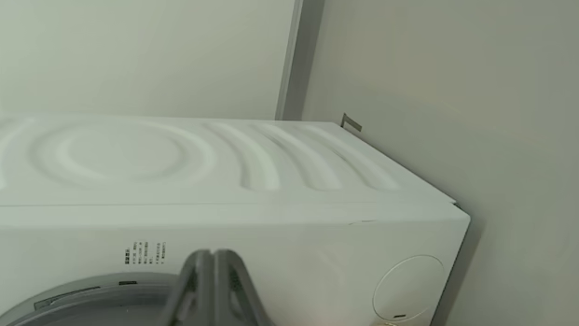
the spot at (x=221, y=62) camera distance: 1.11 metres
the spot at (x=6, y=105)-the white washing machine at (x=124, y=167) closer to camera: The white washing machine at (x=124, y=167)
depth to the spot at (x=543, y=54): 0.61 metres
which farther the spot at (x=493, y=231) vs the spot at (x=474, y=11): The spot at (x=474, y=11)
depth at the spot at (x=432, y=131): 0.80 metres
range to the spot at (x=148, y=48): 1.06 metres
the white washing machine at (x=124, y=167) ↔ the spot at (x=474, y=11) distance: 0.53 metres
